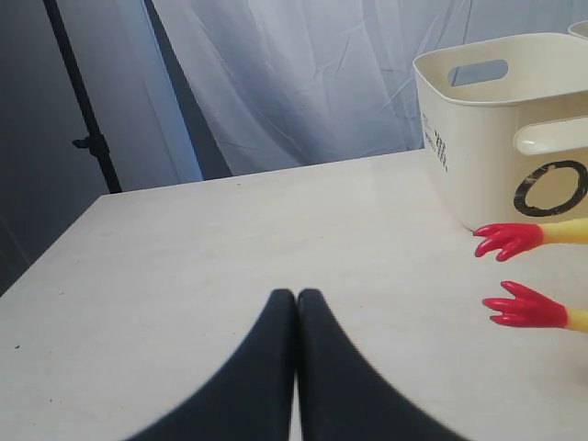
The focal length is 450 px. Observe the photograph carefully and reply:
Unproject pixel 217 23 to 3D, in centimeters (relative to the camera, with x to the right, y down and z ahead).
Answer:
(-13.8, -32.3, 83.2)

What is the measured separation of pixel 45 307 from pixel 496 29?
0.772 metres

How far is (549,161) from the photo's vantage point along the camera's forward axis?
0.398 metres

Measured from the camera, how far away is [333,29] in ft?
2.541

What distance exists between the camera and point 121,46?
0.975 metres

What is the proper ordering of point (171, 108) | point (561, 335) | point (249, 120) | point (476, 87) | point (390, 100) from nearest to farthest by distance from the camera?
point (561, 335), point (476, 87), point (390, 100), point (249, 120), point (171, 108)

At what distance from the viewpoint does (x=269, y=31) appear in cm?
80.5

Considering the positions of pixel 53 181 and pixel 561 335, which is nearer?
pixel 561 335

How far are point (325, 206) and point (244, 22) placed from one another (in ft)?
1.349

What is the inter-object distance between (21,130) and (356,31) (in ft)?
2.516

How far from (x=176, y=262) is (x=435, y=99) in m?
0.344

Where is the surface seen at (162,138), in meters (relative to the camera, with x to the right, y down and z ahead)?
(-0.316, -0.150, 1.099)

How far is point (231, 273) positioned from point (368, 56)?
1.579 feet

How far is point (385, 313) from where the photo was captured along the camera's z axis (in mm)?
402

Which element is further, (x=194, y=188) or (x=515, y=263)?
(x=194, y=188)

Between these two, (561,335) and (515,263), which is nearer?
(561,335)

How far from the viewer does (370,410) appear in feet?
0.218

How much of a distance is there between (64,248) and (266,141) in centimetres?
46.8

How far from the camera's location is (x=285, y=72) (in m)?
0.846

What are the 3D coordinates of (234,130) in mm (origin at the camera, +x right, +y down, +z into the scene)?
(-126, -150, 981)

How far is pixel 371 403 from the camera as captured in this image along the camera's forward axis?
2.69 inches

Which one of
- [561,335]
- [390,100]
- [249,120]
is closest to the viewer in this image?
[561,335]

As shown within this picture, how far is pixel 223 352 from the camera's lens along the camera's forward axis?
0.400 metres
